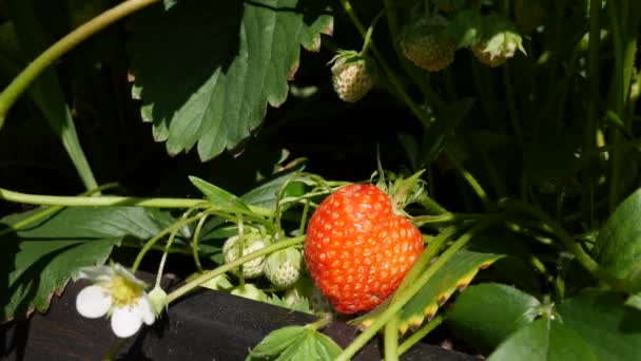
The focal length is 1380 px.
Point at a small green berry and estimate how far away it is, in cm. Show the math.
Location: (352, 75)
Edge pixels: (351, 51), (353, 101)
Apparent size = √((353 - 351)² + (101 - 51)²) = 50 px
Actual size ≈ 1.5 cm
Distance = focal length · actual size / apparent size = 1380 · 1.5 / 50 = 41.4 cm
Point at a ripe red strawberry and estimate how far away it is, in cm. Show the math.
Location: (360, 247)
Edge pixels: (353, 312), (365, 185)
Apparent size = √((365 - 353)² + (312 - 185)²) = 128 px
Actual size ≈ 3.6 cm
Distance = focal length · actual size / apparent size = 1380 · 3.6 / 128 = 38.8 cm
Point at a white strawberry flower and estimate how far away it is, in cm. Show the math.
Location: (115, 299)
Edge pixels: (78, 271), (151, 324)
Apparent size = √((151 - 78)² + (324 - 271)²) = 90 px
Actual size ≈ 2.4 cm
Distance = focal length · actual size / apparent size = 1380 · 2.4 / 90 = 36.8 cm
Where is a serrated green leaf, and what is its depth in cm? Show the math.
Location: (436, 289)
Edge pixels: (362, 326), (502, 254)
Apparent size = √((502 - 362)² + (326 - 254)²) = 157 px
Actual size ≈ 4.2 cm
Distance = focal length · actual size / apparent size = 1380 · 4.2 / 157 = 36.9 cm
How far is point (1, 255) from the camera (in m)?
0.46
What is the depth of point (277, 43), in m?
0.45
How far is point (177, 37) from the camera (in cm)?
47.4
